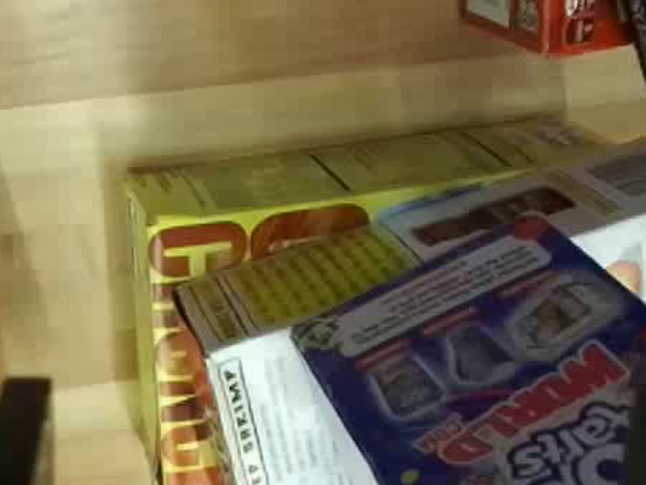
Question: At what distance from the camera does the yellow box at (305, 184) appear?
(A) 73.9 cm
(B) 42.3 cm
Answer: B

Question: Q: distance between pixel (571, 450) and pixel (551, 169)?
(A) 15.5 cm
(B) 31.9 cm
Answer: A

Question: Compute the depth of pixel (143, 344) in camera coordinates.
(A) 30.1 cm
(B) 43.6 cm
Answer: B

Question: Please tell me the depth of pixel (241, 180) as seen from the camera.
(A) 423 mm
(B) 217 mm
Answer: A

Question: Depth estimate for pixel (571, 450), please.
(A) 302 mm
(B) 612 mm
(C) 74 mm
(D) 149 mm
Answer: A

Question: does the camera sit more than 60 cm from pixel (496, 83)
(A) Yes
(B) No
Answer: B

